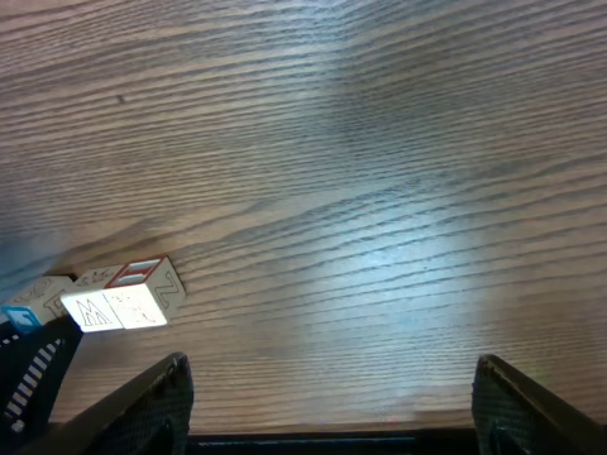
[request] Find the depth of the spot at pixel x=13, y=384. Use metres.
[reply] approximately 0.238 m
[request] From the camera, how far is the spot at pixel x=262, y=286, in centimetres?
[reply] approximately 26.1 cm
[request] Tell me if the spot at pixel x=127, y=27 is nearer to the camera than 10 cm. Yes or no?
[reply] no
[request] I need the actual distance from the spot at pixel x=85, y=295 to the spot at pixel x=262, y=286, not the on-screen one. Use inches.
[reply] approximately 4.1 in
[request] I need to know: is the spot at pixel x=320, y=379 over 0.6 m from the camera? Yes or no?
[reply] no
